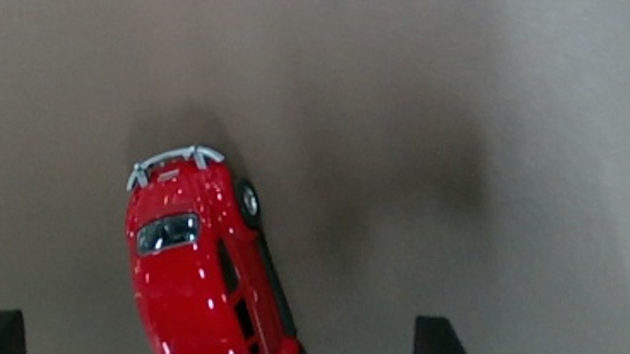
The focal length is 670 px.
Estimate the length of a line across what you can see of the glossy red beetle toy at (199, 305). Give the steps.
True size ≈ 4.9 cm
Edge pixels: (143, 323), (278, 280)
Size in the image = √((278 - 143)² + (323 - 280)²) = 142 px
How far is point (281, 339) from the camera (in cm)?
23.0
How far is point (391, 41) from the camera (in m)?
0.222
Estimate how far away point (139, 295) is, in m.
0.215
